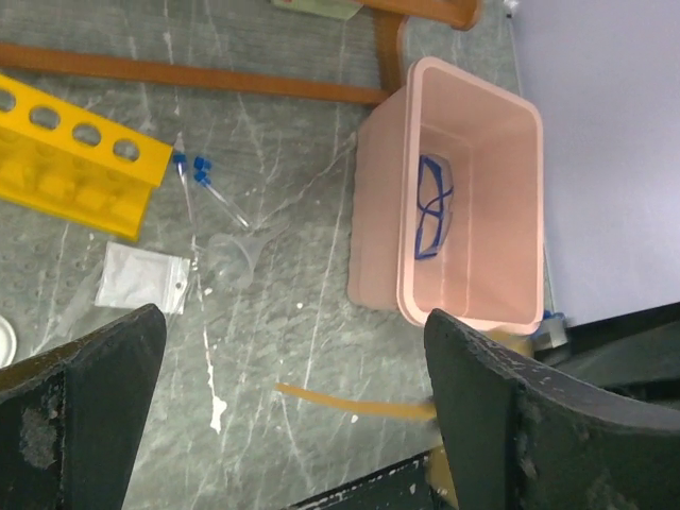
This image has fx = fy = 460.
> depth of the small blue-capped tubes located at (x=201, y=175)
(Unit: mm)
492 millimetres
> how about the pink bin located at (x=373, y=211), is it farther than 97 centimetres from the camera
No
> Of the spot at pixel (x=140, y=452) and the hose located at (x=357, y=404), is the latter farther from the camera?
Yes
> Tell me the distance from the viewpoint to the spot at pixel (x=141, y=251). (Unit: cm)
44.1 centimetres
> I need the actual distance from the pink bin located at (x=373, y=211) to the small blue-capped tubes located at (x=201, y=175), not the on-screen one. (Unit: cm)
19.8 centimetres
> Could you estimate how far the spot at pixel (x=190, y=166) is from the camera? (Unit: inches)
19.5 inches
